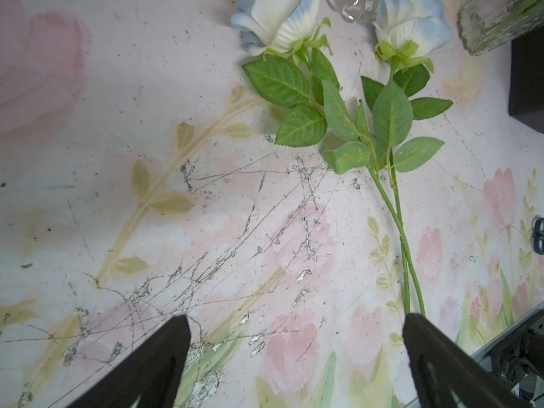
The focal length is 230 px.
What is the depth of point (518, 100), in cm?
40.5
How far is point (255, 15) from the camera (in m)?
0.172
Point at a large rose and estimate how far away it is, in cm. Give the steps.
Pixel: (274, 23)
Edges: (234, 28), (313, 28)
Span in the image = 313 - 234 = 79 px
Real span ≈ 6.5 cm
Depth = focal length · real span / span in the image = 230 · 6.5 / 79 = 18.9 cm
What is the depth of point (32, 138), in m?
0.147
